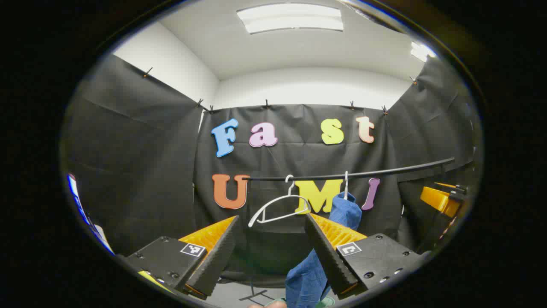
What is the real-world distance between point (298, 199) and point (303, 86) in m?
1.76

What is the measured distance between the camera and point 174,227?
576 mm

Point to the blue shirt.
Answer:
[308, 279]

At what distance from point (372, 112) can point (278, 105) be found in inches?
32.73

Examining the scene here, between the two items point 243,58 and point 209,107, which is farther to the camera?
point 243,58

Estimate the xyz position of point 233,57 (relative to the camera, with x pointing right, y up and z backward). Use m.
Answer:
(-0.643, 1.872, -1.627)

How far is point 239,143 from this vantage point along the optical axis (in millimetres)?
949

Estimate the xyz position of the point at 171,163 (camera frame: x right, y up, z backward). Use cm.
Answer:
(-63.5, -4.5, -68.8)

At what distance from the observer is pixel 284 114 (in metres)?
1.00

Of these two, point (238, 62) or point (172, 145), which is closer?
point (172, 145)

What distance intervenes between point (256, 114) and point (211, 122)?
1.266 feet

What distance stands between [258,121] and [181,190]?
787mm

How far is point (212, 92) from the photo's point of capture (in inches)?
74.09

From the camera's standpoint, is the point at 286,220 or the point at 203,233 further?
the point at 286,220

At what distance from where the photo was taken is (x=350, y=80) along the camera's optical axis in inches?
60.25

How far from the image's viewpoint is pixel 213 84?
188.7cm

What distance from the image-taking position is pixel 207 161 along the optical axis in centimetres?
91.4

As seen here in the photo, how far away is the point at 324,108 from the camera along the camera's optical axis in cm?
97.4
